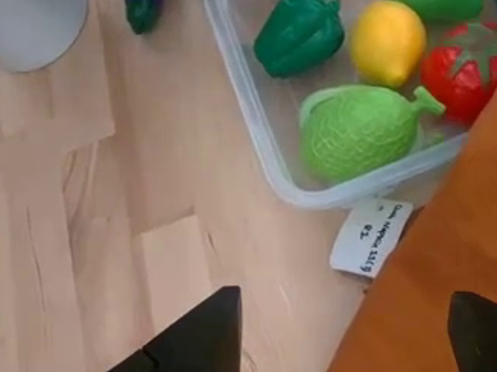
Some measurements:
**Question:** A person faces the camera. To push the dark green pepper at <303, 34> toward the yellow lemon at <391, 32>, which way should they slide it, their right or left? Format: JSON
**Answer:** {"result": "left"}

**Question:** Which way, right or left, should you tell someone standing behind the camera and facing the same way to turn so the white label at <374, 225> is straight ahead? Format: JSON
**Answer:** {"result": "right"}

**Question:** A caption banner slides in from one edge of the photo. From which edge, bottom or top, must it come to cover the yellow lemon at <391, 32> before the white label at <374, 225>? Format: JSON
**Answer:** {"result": "top"}

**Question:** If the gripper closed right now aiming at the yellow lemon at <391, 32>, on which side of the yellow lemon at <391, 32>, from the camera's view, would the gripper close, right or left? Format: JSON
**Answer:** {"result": "left"}

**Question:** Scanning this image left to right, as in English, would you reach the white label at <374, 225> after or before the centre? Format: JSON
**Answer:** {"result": "after"}

